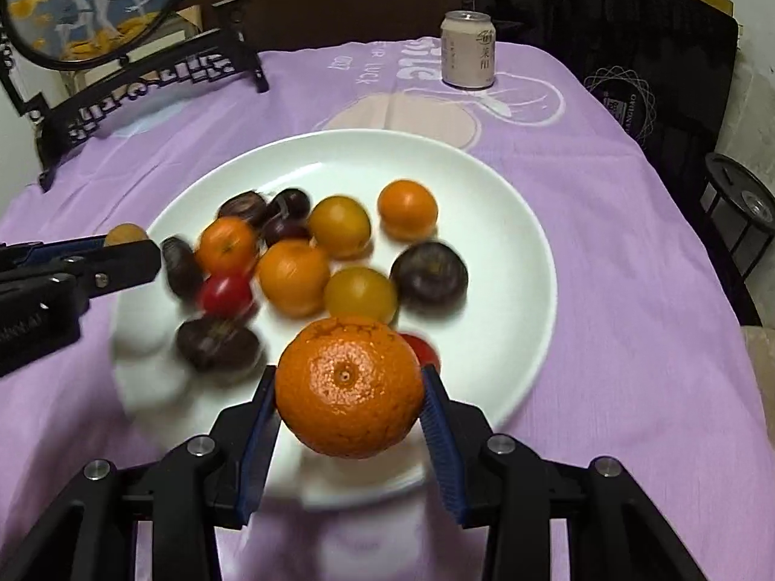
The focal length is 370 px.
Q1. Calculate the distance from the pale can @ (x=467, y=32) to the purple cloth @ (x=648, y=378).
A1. Looks like 371 millimetres.

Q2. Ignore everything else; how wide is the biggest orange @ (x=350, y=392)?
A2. I'd say 42 millimetres.

